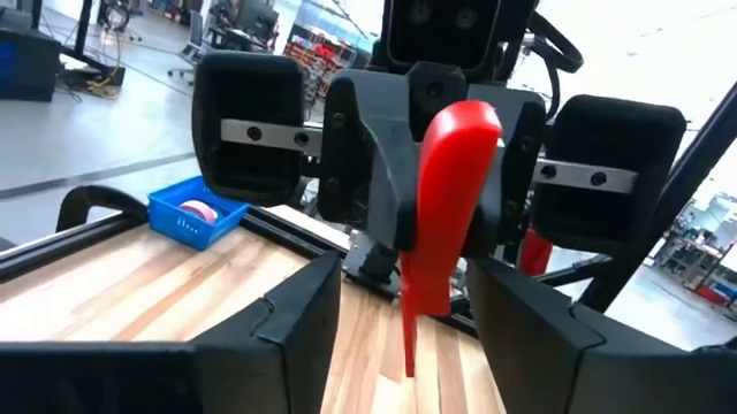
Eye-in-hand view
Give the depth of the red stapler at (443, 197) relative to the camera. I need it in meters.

0.080

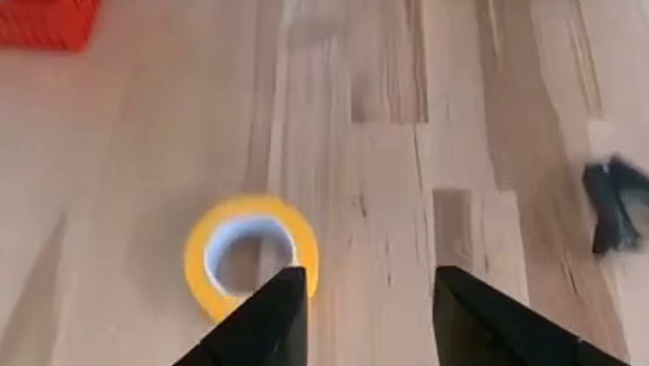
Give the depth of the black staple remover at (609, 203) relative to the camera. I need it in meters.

0.289

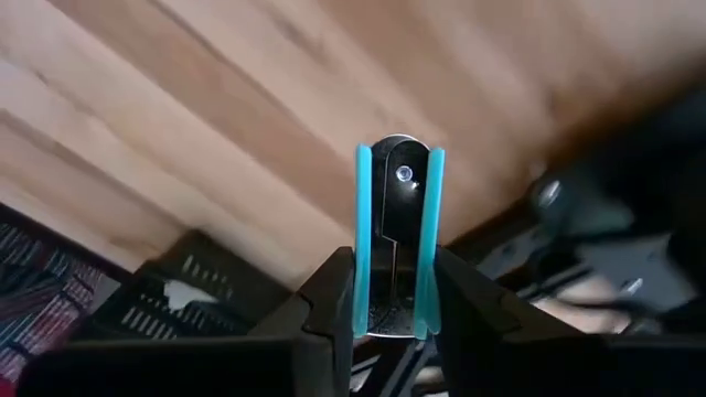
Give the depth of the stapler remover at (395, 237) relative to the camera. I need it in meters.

0.100

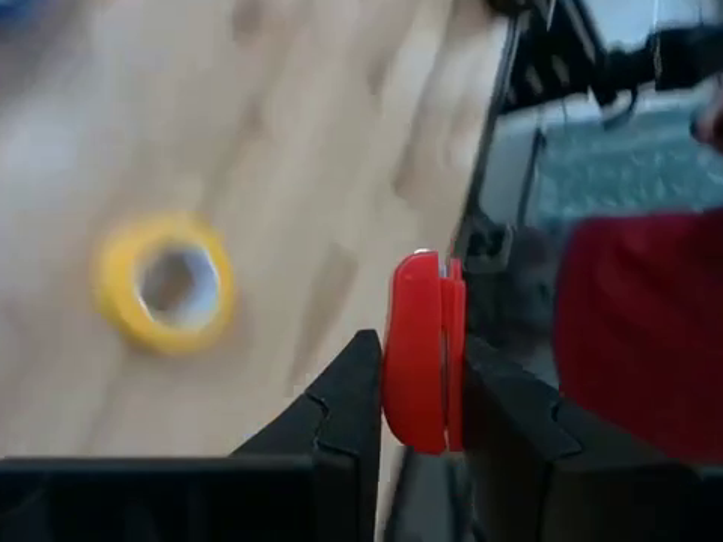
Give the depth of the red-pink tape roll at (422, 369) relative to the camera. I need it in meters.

0.092

